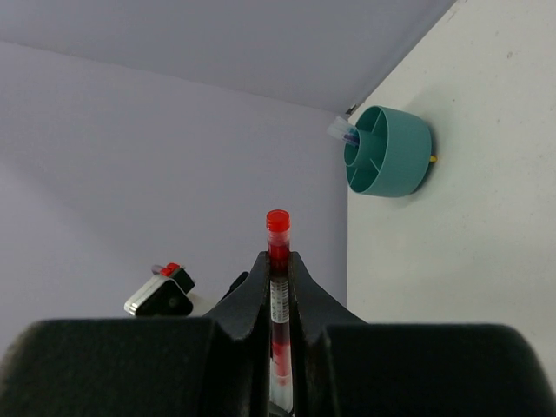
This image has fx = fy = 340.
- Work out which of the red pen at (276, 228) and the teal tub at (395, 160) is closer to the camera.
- the red pen
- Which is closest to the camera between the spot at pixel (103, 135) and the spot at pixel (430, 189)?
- the spot at pixel (430, 189)
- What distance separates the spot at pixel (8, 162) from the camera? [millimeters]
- 706 mm
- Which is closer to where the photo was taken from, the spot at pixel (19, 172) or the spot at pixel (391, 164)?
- the spot at pixel (391, 164)
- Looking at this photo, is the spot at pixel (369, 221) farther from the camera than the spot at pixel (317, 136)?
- no
